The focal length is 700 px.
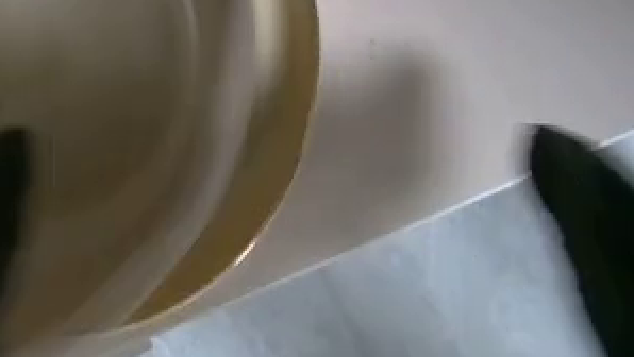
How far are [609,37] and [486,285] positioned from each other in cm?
49.6

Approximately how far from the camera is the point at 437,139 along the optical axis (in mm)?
168

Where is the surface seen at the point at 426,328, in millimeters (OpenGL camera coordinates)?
(95, -134, -640)

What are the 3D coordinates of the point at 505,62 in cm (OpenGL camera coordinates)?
(4.2, 2.6, -16.4)

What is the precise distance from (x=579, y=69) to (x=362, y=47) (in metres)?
0.049

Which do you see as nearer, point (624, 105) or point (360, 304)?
point (624, 105)

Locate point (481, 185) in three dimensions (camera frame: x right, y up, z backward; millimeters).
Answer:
(37, -2, -164)

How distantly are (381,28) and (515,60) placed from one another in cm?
3.2

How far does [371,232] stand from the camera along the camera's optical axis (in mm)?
172

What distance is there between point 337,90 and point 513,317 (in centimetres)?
50.3

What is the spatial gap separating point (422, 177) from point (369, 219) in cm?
1.6

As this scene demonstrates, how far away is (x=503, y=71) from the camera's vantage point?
16.3 cm

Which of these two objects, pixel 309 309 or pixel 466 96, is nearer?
pixel 466 96

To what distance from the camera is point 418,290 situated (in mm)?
639

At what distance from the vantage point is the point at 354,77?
0.173 metres

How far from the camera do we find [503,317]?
2.067 ft

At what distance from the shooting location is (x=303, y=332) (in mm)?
656

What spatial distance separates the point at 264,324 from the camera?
0.661m

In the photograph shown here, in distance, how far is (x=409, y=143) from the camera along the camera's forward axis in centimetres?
17.0

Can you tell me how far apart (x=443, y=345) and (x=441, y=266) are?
7.0 centimetres
